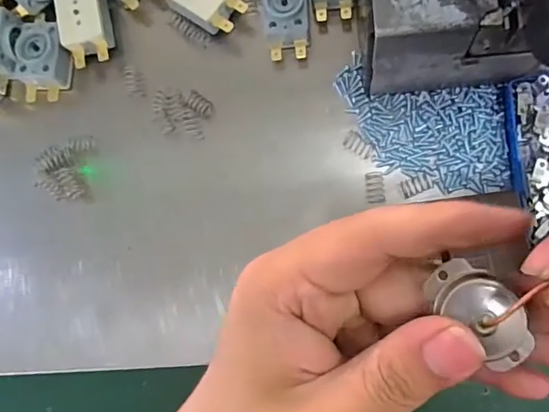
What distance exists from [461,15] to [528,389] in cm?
14.9

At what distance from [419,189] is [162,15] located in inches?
8.12

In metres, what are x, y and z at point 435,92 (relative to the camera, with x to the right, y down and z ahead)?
(0.093, -0.065, 0.274)

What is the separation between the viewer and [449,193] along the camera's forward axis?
26.7 centimetres

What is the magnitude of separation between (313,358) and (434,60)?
0.160 metres

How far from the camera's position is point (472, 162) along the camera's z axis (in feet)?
0.874

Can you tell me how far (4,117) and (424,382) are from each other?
0.316 metres

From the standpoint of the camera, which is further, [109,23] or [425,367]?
[109,23]

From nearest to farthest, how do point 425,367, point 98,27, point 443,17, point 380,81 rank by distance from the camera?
point 425,367
point 443,17
point 380,81
point 98,27

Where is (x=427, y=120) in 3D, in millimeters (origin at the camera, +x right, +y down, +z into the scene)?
(88, -49, 274)

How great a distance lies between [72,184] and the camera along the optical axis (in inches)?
11.75

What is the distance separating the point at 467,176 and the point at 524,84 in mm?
59

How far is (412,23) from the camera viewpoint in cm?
20.6

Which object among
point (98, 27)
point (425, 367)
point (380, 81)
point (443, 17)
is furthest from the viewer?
point (98, 27)

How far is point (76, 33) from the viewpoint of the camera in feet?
0.982

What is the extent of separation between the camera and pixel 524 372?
0.481 feet

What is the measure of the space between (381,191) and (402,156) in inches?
0.94

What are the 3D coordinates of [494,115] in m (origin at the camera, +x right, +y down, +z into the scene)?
(0.124, -0.051, 0.266)

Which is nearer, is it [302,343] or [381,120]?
[302,343]

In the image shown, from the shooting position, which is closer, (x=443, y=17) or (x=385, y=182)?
(x=443, y=17)

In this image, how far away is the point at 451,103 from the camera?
27.1 cm

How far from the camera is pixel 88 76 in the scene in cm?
33.4

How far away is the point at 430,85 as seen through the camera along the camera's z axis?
0.273 meters
